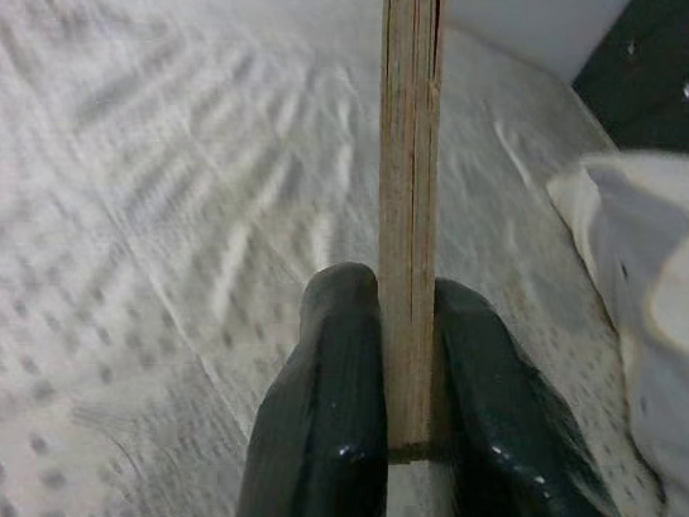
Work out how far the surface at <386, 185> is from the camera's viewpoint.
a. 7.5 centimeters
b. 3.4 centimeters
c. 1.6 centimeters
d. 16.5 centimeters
a
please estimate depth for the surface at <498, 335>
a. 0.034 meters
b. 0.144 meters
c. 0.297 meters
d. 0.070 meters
d
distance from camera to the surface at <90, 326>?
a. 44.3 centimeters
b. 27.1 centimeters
b
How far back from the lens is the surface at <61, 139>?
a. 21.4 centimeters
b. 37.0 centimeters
b
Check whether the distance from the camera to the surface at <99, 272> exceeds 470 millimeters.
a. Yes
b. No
b
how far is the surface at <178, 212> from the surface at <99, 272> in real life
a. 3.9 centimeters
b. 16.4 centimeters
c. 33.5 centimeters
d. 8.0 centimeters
d
